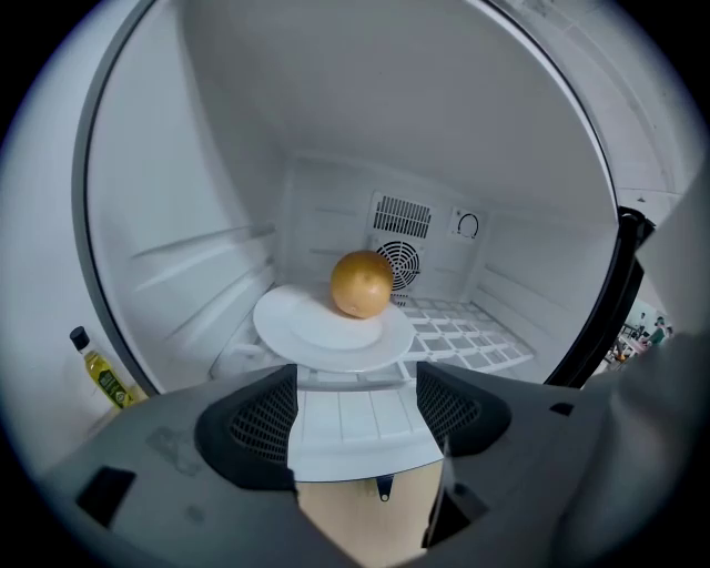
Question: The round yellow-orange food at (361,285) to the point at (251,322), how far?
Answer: I get 4 inches.

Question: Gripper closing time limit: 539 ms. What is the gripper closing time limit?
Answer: 539 ms

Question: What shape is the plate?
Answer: The plate is round.

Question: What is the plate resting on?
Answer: The plate is resting on a white grid-like shelf.

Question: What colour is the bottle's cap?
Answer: Black or very dark

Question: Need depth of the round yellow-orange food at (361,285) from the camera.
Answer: About 6 inches from the camera.

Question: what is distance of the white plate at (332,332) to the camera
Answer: About 6 inches from the camera.

